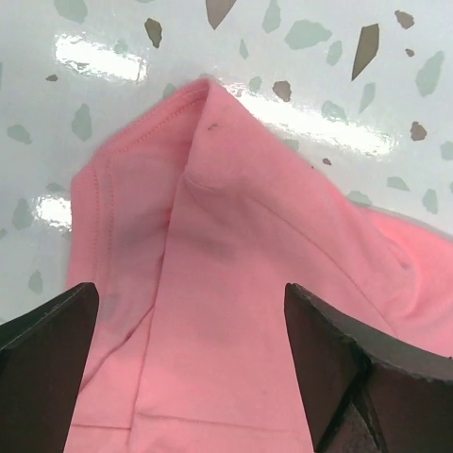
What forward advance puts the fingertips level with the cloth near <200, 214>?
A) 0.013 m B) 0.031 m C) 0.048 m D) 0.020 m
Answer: C) 0.048 m
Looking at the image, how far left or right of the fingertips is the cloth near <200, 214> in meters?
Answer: 0.004 m right.
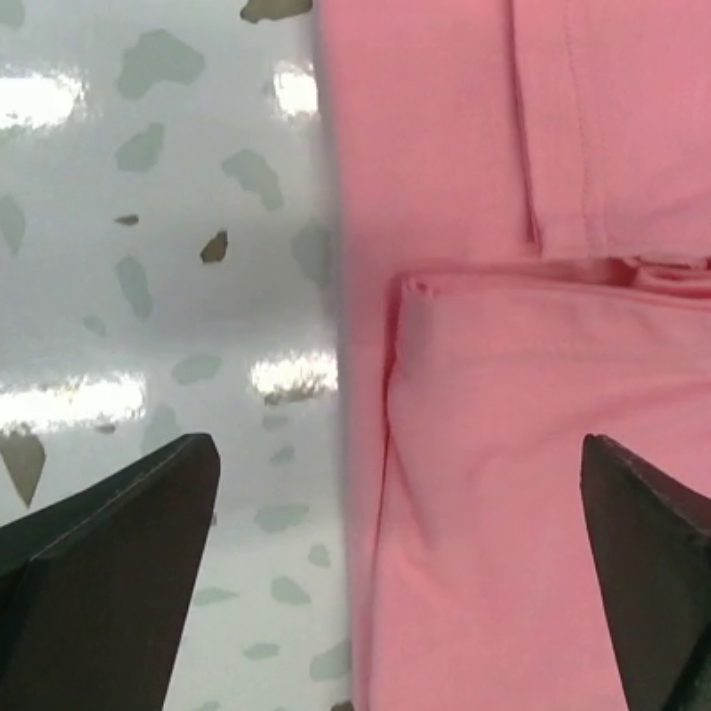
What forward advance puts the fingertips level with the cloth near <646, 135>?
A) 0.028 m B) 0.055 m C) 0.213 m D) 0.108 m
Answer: D) 0.108 m
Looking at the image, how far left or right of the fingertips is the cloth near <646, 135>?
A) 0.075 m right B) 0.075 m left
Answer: A) 0.075 m right
